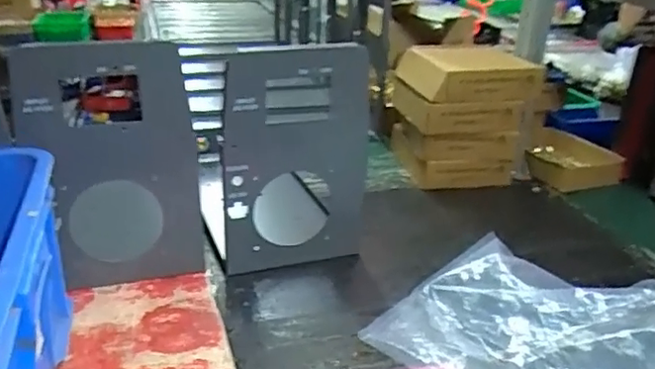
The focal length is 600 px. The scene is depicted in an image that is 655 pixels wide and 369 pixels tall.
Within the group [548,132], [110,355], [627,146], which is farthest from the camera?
[548,132]

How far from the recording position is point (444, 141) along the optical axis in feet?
3.661

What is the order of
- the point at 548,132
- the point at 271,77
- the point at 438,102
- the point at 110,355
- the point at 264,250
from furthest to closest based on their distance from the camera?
1. the point at 548,132
2. the point at 438,102
3. the point at 264,250
4. the point at 271,77
5. the point at 110,355

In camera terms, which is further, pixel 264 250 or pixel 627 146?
pixel 627 146

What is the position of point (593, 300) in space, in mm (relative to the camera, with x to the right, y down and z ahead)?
(308, 136, 704)

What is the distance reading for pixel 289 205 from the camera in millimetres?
1071

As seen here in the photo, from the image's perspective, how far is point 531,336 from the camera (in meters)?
0.693

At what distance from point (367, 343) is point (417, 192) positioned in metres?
0.489

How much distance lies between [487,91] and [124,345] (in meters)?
0.744

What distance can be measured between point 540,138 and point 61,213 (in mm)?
1075

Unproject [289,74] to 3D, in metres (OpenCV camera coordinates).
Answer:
(-0.049, -0.136, 0.759)

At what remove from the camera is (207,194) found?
110.7 cm

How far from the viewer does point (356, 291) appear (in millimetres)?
805

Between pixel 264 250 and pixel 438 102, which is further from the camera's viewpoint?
pixel 438 102

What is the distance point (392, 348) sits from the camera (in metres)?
0.676

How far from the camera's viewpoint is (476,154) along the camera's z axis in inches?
44.97

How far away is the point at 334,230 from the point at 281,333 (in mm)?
230

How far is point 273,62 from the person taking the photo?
2.423 ft

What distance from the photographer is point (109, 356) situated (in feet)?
2.087

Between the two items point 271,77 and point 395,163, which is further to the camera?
point 395,163

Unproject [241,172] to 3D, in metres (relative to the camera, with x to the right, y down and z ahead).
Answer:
(-0.112, -0.014, 0.775)

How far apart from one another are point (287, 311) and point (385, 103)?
81.4 cm

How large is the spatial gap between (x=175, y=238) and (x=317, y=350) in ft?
1.174
